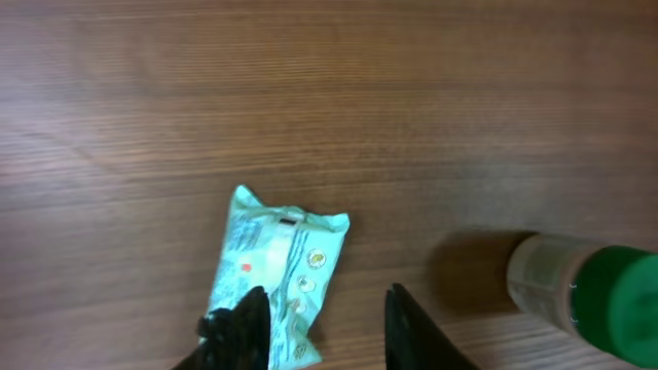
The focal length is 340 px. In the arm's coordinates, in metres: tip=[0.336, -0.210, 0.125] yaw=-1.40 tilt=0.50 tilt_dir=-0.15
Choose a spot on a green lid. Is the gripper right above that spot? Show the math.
Green lid: pixel (615, 292)
Going straight down, the gripper lands at: (296, 243)
Gap right in the image ≈ 0.174 m
Gap up in the image ≈ -0.022 m
Image right, in the arm's axes = (cos(yaw), sin(yaw)) = (cos(-1.40), sin(-1.40)) = (0.170, -0.985)
Image up, in the arm's axes = (-sin(yaw), cos(yaw)) = (0.985, 0.170)
Move = gap right × image right + gap up × image up = 0.174 × (0.170, -0.985) + (-0.022) × (0.985, 0.170) = (0.008, -0.175) m
Goal = tip + move = (0.336, -0.210) + (0.008, -0.175) = (0.344, -0.385) m
Length of the move = √(0.008² + (-0.175)²) = 0.175 m
Lined up (within 0.02 m)? 0.175 ≥ 0.02, so no
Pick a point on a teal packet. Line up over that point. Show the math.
Teal packet: pixel (282, 239)
Going straight down, the gripper lands at: (296, 243)
Gap right in the image ≈ -0.009 m
Gap up in the image ≈ 0.003 m
Image right, in the arm's axes = (cos(yaw), sin(yaw)) = (cos(-1.40), sin(-1.40)) = (0.170, -0.985)
Image up, in the arm's axes = (-sin(yaw), cos(yaw)) = (0.985, 0.170)
Move = gap right × image right + gap up × image up = -0.009 × (0.170, -0.985) + 0.003 × (0.985, 0.170) = (0.001, 0.009) m
Goal = tip + move = (0.336, -0.210) + (0.001, 0.009) = (0.337, -0.201) m
Length of the move = √(0.001² + 0.009²) = 0.009 m
Already lined up (within 0.02 m)? 0.009 < 0.02, so yes
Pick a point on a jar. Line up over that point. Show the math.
Jar: pixel (581, 282)
Going straight down, the gripper lands at: (296, 243)
Gap right in the image ≈ 0.169 m
Gap up in the image ≈ -0.021 m
Image right, in the arm's axes = (cos(yaw), sin(yaw)) = (cos(-1.40), sin(-1.40)) = (0.170, -0.985)
Image up, in the arm's axes = (-sin(yaw), cos(yaw)) = (0.985, 0.170)
Move = gap right × image right + gap up × image up = 0.169 × (0.170, -0.985) + (-0.021) × (0.985, 0.170) = (0.008, -0.170) m
Goal = tip + move = (0.336, -0.210) + (0.008, -0.170) = (0.344, -0.380) m
Length of the move = √(0.008² + (-0.170)²) = 0.170 m
Already lined up (within 0.02 m)? 0.170 ≥ 0.02, so no
